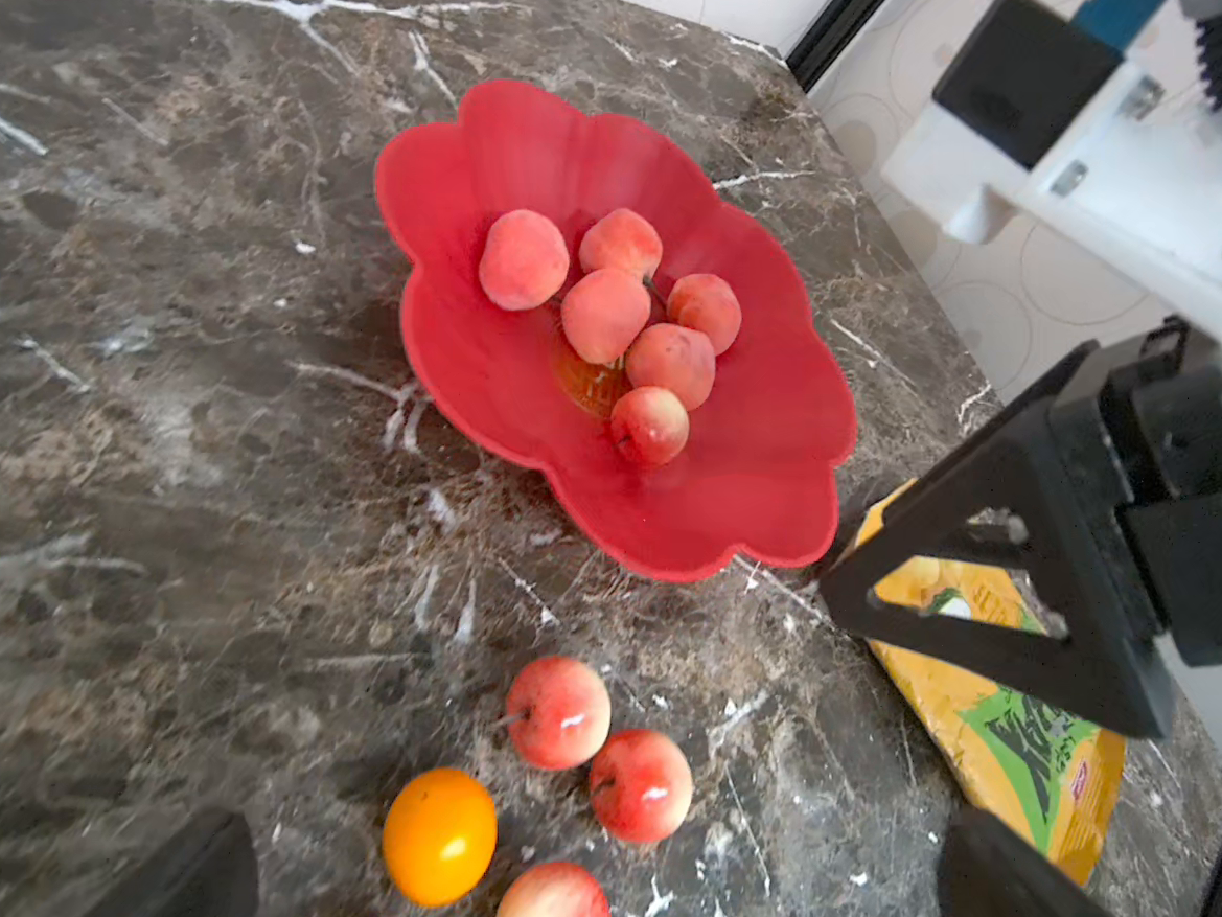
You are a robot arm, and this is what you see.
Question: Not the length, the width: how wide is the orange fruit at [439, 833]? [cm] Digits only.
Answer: 3.2

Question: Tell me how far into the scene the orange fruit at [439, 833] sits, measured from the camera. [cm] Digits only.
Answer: 20.0

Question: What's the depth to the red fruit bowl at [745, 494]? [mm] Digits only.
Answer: 342

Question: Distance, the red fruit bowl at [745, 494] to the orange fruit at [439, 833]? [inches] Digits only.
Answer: 8.0

